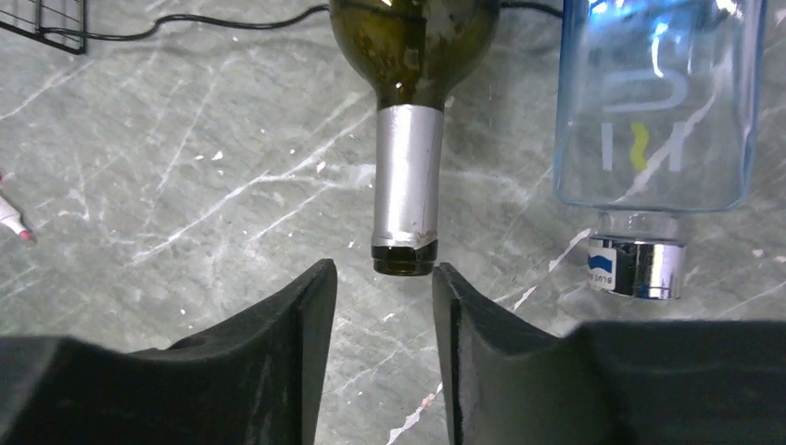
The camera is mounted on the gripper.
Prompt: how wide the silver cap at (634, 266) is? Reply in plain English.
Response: The silver cap at (634, 266): about 2.1 cm.

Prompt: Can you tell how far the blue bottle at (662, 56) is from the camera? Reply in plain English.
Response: It's roughly 14.3 cm from the lens.

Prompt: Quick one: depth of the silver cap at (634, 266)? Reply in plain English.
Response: That's 14.8 cm.

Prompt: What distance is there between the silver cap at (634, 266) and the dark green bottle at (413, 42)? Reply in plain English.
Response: My estimate is 12.1 cm.

